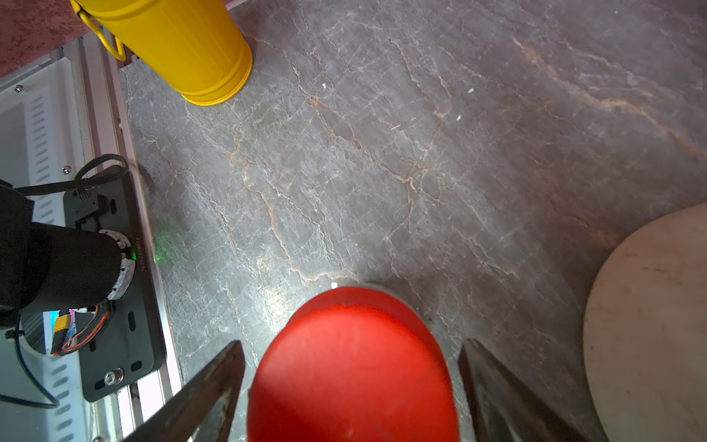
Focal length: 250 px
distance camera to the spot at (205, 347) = 217 mm
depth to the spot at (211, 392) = 74 mm
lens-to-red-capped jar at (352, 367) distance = 76 mm
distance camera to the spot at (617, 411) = 153 mm
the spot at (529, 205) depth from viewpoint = 204 mm
